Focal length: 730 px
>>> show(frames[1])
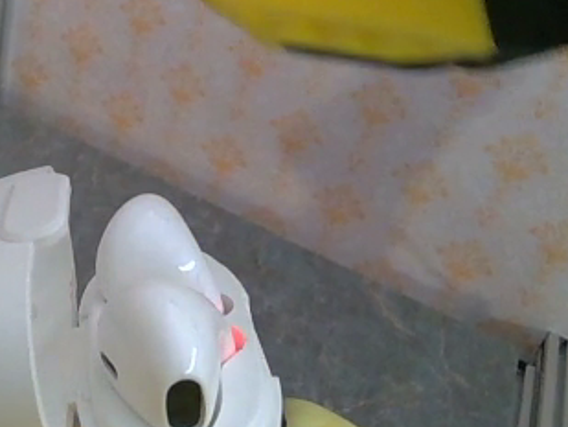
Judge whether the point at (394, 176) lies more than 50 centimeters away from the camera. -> Yes
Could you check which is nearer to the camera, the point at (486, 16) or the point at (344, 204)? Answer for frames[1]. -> point at (486, 16)
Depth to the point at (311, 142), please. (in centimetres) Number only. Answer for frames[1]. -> 80.1
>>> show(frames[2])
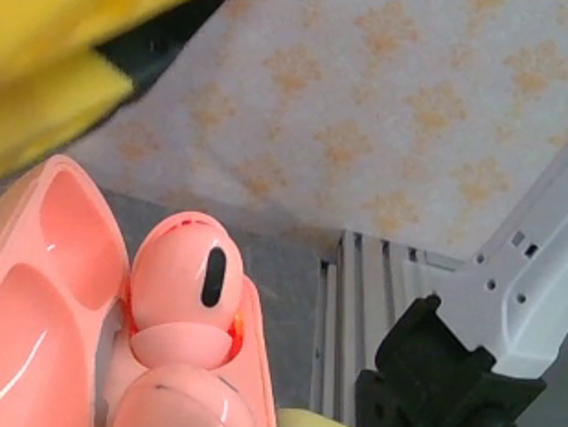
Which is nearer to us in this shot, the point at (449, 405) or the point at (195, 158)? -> point at (449, 405)
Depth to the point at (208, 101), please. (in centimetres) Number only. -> 73.9
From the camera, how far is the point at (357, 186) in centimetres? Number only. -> 77.7
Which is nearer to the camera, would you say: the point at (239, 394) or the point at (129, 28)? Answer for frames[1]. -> point at (239, 394)
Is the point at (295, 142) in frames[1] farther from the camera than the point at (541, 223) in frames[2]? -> Yes
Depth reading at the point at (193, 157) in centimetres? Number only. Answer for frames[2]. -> 77.1
